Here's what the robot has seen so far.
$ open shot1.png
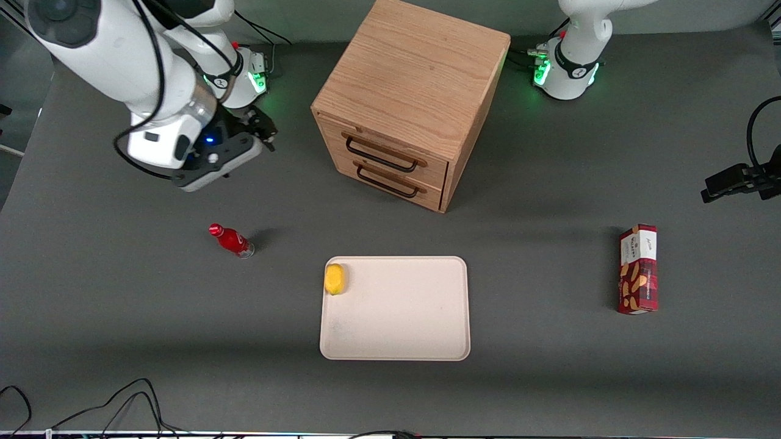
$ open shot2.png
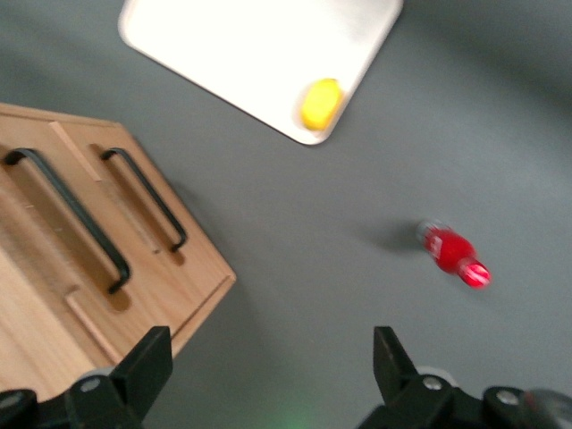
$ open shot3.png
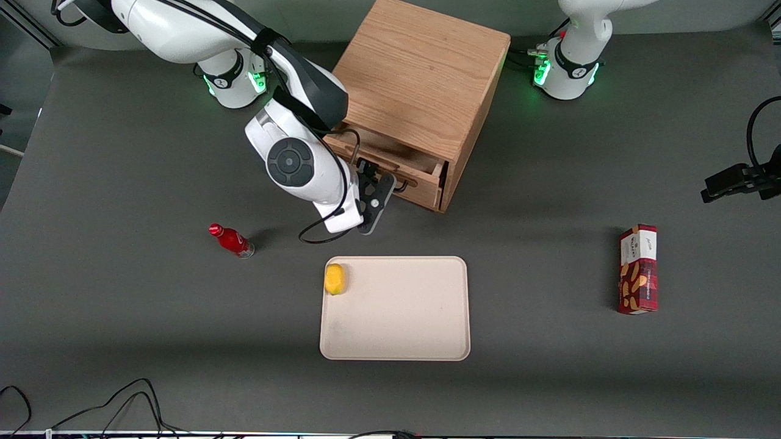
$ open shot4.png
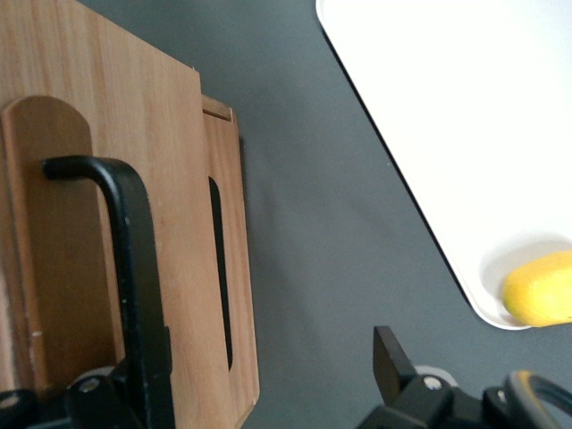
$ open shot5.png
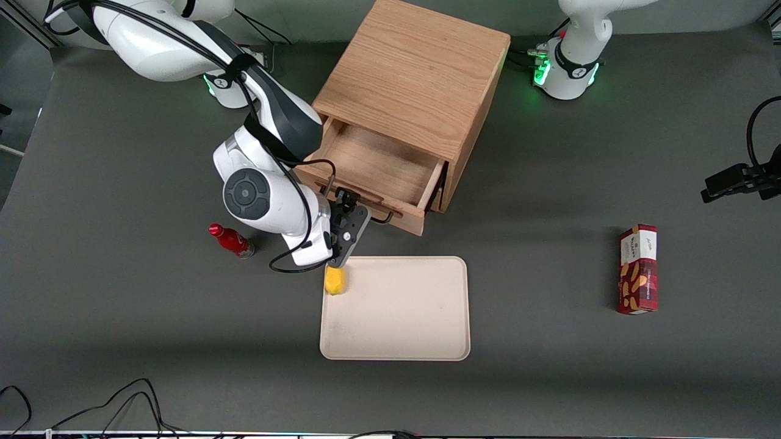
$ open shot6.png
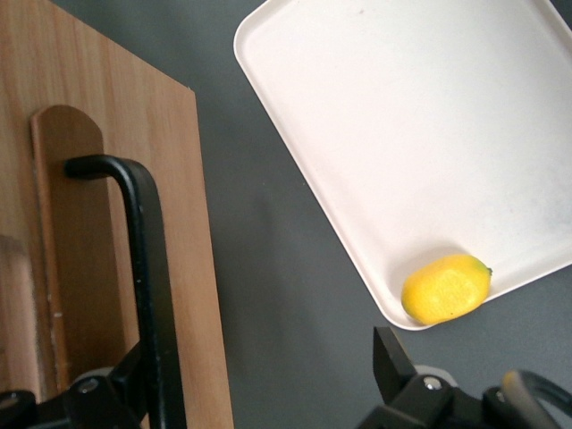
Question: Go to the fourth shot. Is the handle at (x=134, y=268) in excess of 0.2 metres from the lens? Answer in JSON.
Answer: {"estimate": false}

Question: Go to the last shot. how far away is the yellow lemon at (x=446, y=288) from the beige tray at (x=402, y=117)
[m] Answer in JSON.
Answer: {"estimate_m": 0.173}

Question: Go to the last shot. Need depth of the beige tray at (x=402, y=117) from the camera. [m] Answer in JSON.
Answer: {"estimate_m": 0.351}

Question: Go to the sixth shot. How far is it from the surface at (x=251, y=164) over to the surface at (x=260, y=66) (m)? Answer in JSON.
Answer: {"estimate_m": 0.112}

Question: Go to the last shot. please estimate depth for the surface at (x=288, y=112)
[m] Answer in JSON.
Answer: {"estimate_m": 0.383}

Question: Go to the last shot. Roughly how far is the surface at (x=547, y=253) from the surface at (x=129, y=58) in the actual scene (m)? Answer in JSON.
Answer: {"estimate_m": 0.376}

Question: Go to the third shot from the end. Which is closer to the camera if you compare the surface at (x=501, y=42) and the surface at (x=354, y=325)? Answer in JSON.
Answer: {"estimate": "surface at (x=501, y=42)"}

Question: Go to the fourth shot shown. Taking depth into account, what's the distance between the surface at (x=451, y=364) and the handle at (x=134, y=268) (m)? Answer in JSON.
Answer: {"estimate_m": 0.345}

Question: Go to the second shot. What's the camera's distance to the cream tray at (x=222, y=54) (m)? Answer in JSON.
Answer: {"estimate_m": 0.555}

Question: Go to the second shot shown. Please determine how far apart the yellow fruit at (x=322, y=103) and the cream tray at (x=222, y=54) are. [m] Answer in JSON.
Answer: {"estimate_m": 0.189}

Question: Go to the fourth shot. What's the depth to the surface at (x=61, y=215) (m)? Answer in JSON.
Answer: {"estimate_m": 0.126}

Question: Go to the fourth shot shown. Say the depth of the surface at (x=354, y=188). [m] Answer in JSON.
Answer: {"estimate_m": 0.358}

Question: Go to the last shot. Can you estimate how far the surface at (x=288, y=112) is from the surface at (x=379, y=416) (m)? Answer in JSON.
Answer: {"estimate_m": 0.347}

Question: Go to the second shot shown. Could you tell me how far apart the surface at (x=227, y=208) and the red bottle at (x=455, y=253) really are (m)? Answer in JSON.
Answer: {"estimate_m": 0.367}

